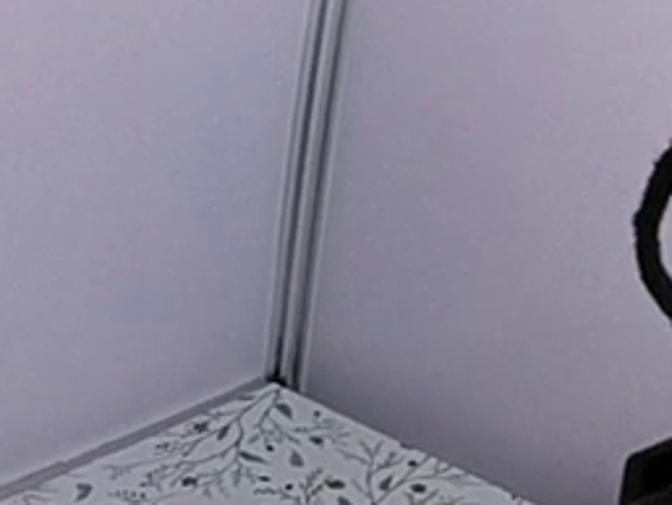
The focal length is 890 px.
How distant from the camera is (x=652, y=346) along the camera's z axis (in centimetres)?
73.1

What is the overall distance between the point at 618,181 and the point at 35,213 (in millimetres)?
478

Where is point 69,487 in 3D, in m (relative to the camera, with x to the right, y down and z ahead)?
(-0.222, 0.190, 0.697)

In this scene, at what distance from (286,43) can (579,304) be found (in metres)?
0.374

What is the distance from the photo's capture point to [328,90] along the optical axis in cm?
88.8

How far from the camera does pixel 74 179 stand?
0.698 metres

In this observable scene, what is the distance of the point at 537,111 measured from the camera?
2.506 feet

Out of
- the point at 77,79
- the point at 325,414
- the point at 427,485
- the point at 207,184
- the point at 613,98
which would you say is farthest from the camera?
the point at 325,414

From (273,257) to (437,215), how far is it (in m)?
0.190

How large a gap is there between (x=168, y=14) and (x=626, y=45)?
0.382m

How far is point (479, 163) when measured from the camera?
0.809 meters

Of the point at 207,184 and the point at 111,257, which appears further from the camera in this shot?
the point at 207,184

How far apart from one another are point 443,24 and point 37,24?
369 millimetres

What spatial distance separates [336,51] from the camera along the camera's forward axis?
2.878 ft

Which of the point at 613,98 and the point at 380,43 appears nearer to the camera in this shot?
the point at 613,98

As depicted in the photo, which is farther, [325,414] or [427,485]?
[325,414]

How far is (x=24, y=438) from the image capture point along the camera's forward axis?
718mm

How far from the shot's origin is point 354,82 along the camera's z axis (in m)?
0.879

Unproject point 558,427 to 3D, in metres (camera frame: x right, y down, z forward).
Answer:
(0.206, 0.163, 0.801)

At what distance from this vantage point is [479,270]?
32.54 inches

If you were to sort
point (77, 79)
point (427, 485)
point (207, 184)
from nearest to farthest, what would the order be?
point (77, 79) → point (427, 485) → point (207, 184)

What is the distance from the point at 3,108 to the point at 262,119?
29.4 cm

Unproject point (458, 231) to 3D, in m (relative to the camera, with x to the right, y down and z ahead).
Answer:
(0.115, -0.020, 0.833)
